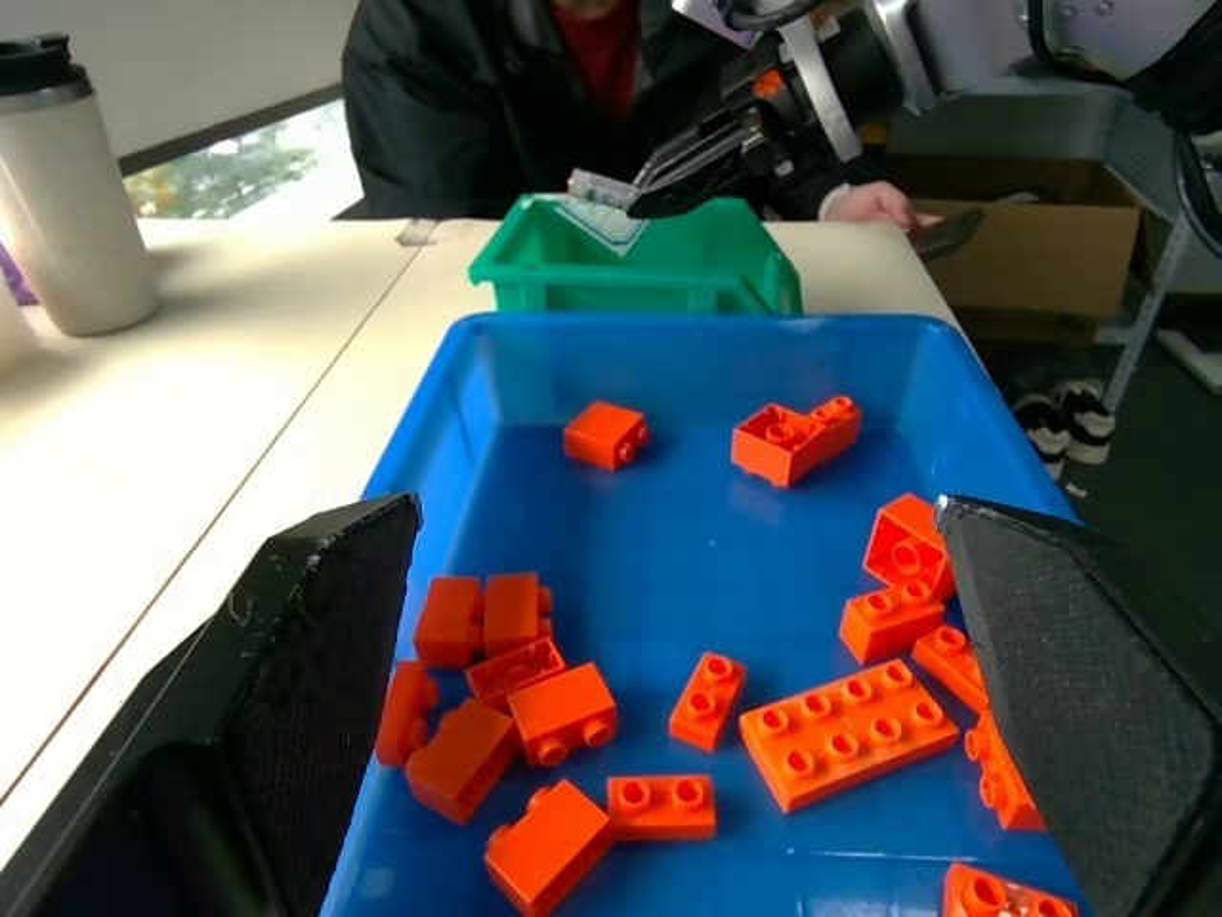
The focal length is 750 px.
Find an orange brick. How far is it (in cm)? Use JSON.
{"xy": [825, 740], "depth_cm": 22.1}
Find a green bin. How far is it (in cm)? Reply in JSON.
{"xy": [558, 276], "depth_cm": 35.9}
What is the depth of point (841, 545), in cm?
29.9
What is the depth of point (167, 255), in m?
0.593
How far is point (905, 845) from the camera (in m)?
0.205
